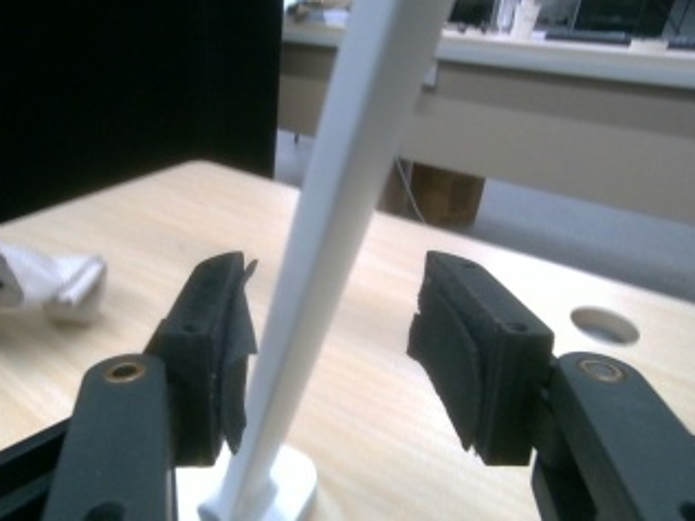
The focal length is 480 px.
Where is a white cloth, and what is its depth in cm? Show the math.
Location: (51, 284)
Edges: (0, 314), (4, 246)
Size in pixels = sqrt((4 - 0)^2 + (314 - 246)^2) = 68 px
Real size ≈ 5.1 cm
Depth = focal length * real size / size in pixels = 480 * 5.1 / 68 = 36.0 cm
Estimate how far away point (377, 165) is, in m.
0.113
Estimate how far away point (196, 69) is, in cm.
118.3
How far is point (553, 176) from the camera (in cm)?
149.3
